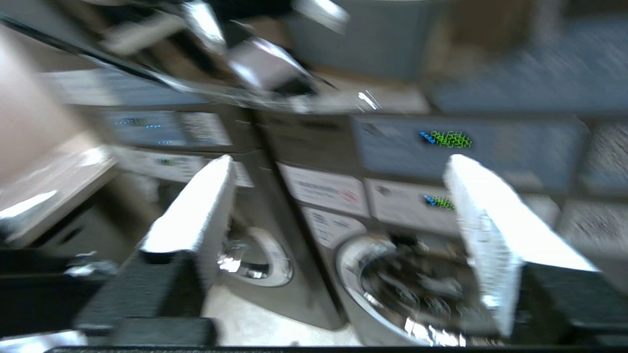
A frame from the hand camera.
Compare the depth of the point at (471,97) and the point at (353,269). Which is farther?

point at (353,269)

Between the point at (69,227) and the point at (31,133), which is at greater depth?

point at (31,133)

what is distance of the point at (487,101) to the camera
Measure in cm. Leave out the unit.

37.3

